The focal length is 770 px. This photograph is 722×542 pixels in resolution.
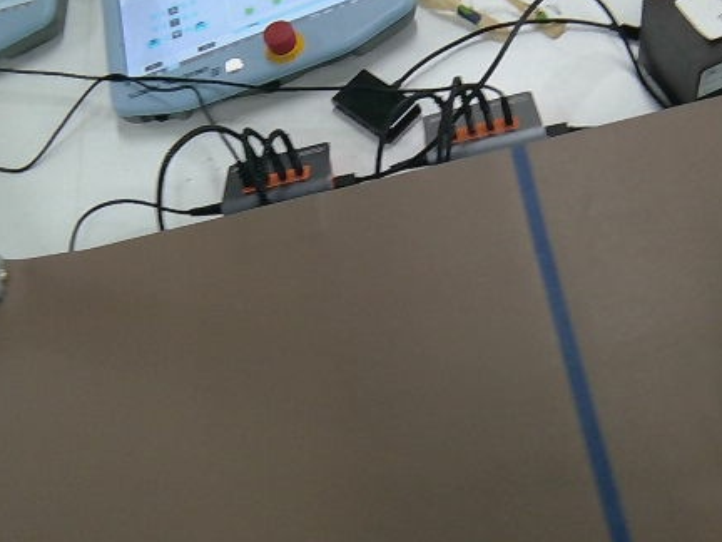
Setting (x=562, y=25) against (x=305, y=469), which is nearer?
(x=305, y=469)

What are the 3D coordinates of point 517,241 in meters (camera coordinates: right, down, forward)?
(0.097, -0.018, 0.477)

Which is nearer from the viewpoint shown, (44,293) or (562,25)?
(44,293)

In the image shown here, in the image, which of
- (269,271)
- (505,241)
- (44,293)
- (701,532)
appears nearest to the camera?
(701,532)

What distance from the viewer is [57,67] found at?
81.3 centimetres

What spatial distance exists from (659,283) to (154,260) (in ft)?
1.084

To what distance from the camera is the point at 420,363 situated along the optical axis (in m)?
0.458

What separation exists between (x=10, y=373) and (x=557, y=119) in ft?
1.487

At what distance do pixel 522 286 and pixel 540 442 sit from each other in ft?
0.310

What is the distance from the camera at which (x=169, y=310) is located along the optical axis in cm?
51.9

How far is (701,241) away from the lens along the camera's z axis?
447 millimetres

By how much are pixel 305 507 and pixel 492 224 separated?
205 millimetres

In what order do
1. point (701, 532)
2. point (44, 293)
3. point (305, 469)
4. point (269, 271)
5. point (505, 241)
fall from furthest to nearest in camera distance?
1. point (44, 293)
2. point (269, 271)
3. point (505, 241)
4. point (305, 469)
5. point (701, 532)

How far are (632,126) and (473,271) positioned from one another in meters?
0.141

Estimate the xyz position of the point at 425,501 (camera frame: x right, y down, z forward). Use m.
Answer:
(0.035, 0.126, 0.423)

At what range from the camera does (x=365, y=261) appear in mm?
498

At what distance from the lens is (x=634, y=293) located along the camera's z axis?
17.47 inches

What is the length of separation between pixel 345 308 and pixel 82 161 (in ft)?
1.258

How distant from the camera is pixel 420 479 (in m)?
0.429

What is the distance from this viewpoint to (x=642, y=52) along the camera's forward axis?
61.3 cm

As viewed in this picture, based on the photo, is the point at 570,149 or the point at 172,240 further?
the point at 172,240

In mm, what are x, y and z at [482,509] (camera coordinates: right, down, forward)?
(65, 128, 414)

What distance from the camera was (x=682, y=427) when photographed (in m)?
0.405
